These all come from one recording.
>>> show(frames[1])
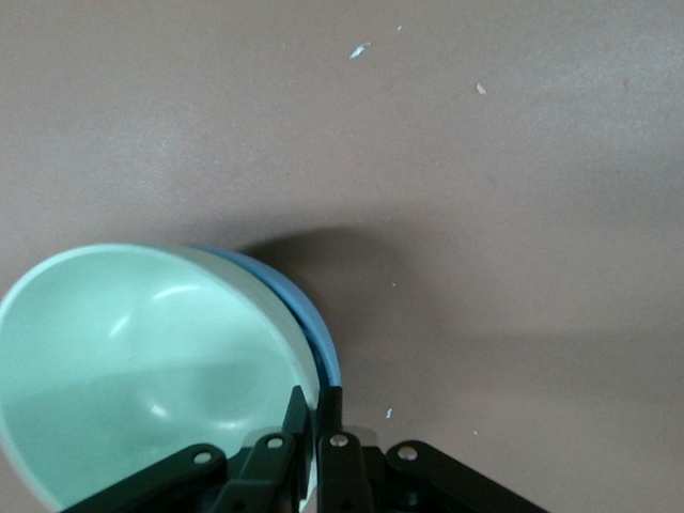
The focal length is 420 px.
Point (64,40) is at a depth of 21.9 centimetres.
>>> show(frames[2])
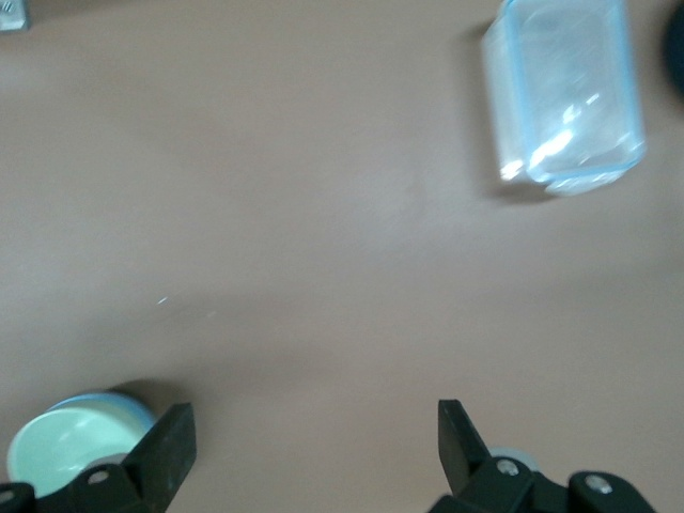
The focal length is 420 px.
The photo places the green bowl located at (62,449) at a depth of 41.6 centimetres.
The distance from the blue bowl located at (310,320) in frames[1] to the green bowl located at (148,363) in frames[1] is 8.6 centimetres.
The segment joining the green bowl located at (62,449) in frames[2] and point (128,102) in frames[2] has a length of 37.8 centimetres.
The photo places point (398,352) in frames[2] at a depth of 50.2 centimetres.
